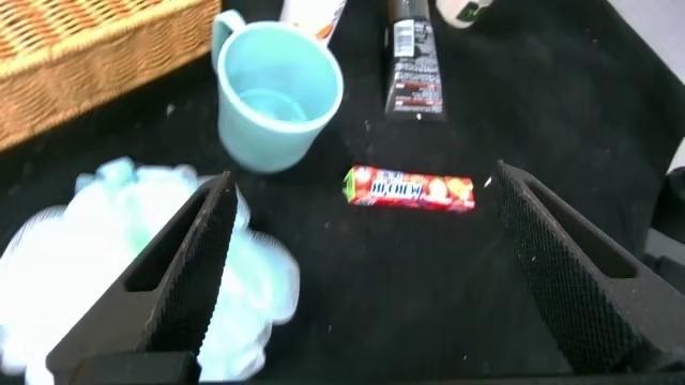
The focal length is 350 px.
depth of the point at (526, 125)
It's 0.417m away.

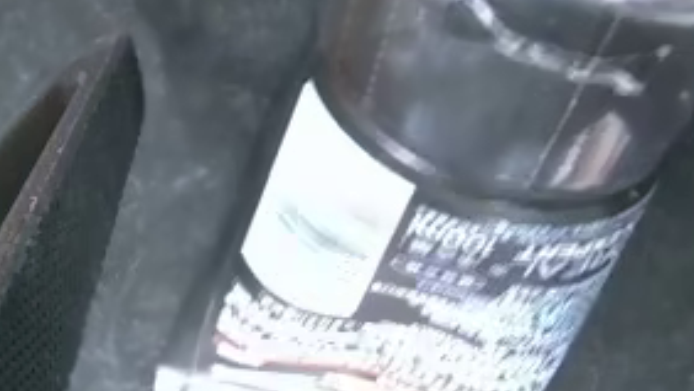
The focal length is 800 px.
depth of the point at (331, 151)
It's 0.097m away.

